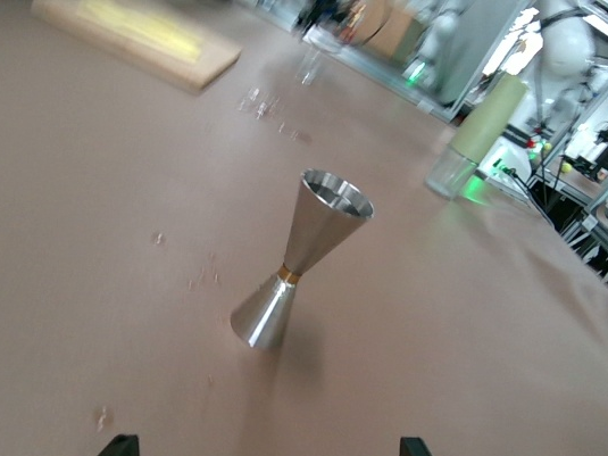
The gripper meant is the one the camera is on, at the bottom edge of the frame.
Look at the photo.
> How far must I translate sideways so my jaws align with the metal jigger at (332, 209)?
right by 2.8 cm
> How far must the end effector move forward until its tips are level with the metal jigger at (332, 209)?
8.5 cm
